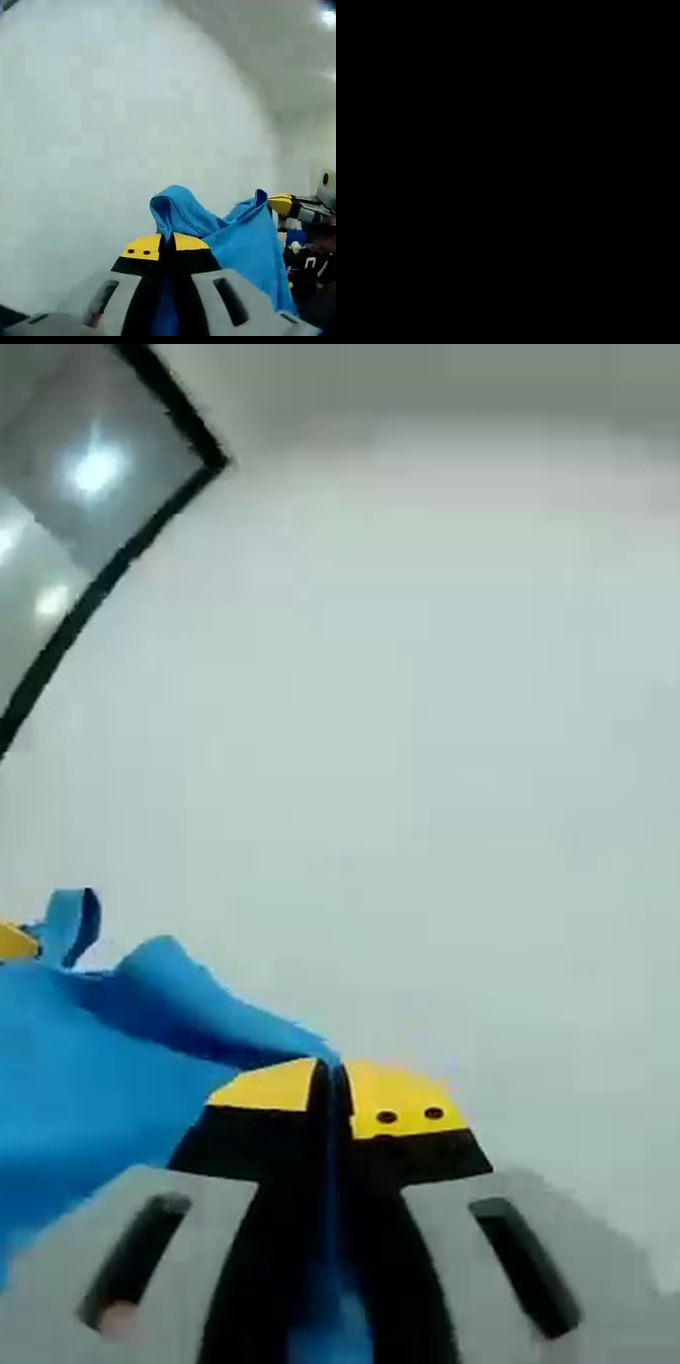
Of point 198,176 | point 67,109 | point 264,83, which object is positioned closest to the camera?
point 67,109

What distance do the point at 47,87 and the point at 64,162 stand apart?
0.615 feet

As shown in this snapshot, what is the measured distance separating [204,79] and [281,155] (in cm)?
197.5

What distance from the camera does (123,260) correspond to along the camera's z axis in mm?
70

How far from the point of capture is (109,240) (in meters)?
0.282

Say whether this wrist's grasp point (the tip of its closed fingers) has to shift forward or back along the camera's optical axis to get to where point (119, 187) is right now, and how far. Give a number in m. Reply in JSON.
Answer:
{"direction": "forward", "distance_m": 0.193}

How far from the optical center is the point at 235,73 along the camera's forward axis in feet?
3.212

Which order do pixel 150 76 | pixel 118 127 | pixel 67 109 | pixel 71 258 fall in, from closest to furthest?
pixel 71 258 < pixel 67 109 < pixel 118 127 < pixel 150 76

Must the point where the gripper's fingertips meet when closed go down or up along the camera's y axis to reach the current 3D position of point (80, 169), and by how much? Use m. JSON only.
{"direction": "up", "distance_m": 0.048}

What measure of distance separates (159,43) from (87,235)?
69.1 cm

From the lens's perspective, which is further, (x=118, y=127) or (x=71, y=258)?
(x=118, y=127)

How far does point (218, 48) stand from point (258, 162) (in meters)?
0.978

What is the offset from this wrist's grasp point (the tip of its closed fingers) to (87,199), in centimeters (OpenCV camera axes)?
(-15.7, 1.5, 14.5)

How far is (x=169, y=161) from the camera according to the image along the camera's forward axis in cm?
41.4

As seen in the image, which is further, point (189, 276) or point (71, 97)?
point (71, 97)

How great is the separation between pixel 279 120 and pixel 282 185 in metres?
1.016

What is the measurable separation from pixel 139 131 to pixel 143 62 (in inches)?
9.80

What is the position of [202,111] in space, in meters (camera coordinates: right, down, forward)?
(0.139, -0.224, 0.551)

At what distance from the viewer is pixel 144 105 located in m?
0.378

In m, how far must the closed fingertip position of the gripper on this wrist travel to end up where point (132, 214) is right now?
0.225

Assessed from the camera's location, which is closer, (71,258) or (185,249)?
(185,249)

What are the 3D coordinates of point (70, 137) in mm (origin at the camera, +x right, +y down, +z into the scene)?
(-201, -64, 254)

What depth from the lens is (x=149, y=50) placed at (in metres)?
0.408

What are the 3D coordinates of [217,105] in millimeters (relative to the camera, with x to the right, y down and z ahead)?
(245, -304, 647)

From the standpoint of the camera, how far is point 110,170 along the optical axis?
1.006 feet

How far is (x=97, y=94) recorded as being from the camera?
294 millimetres

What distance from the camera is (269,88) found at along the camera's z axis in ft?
4.426
